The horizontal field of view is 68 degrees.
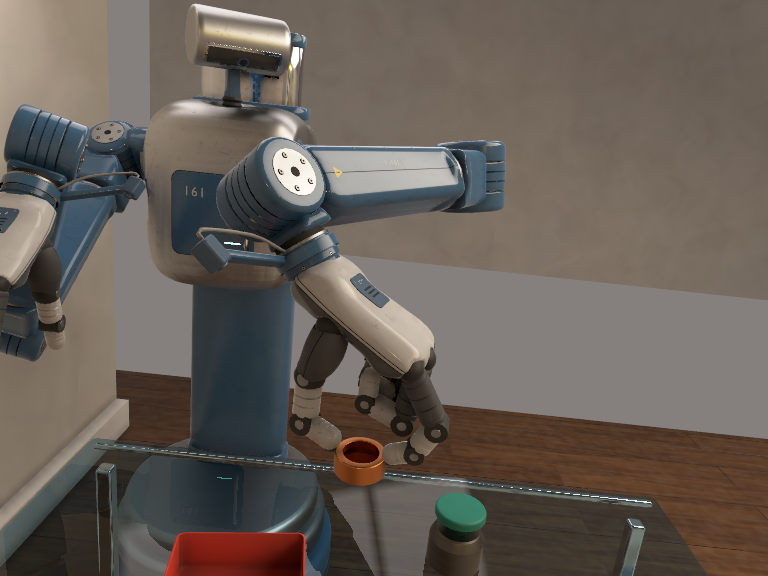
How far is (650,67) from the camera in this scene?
17.464ft

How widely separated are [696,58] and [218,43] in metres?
5.515

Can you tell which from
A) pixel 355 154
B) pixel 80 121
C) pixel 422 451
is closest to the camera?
pixel 422 451

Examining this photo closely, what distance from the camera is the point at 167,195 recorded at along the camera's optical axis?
122.0 cm

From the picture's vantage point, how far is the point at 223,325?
154.7 cm

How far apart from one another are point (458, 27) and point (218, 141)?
4712 mm

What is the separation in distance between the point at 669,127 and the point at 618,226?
103.2cm

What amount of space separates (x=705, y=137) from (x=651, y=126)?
21.13 inches

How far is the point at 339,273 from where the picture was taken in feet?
1.724

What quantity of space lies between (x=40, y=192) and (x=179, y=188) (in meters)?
0.538

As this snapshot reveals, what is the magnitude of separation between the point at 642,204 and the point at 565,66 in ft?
5.101

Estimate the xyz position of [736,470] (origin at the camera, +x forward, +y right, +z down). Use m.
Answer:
(2.521, 1.562, 0.809)

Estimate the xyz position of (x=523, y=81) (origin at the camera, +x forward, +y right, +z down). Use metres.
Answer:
(5.384, 1.320, -1.954)

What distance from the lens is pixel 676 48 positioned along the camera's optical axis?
527.4 centimetres

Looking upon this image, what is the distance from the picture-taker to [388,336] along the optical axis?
50.4 cm

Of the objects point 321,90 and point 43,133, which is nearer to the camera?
point 43,133

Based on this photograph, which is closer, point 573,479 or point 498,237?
point 573,479

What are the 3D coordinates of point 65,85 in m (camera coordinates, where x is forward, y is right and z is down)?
(1.743, -0.976, -0.621)

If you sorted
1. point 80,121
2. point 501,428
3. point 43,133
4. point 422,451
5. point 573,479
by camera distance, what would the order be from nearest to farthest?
point 422,451 < point 43,133 < point 80,121 < point 573,479 < point 501,428

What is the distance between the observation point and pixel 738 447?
2.730 meters

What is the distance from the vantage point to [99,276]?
2.078 metres

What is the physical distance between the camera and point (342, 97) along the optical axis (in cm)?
546.3

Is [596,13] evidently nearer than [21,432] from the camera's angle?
No
